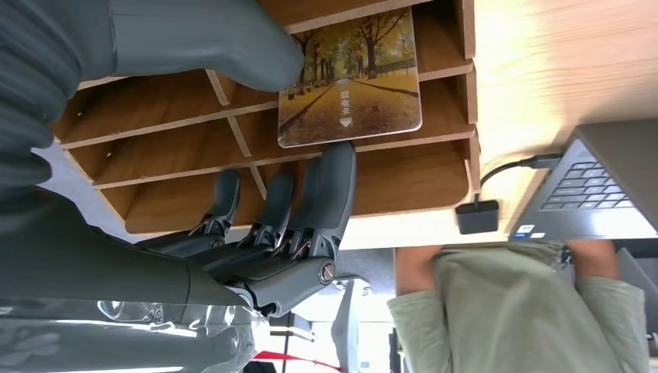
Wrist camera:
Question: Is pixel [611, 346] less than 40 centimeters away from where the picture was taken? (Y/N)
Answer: N.

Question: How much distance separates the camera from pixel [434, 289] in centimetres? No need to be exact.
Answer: 74 centimeters.

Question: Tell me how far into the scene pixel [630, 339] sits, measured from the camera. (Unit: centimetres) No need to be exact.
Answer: 59 centimeters.

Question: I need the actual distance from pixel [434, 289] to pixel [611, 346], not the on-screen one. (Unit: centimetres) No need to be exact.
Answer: 31 centimeters.

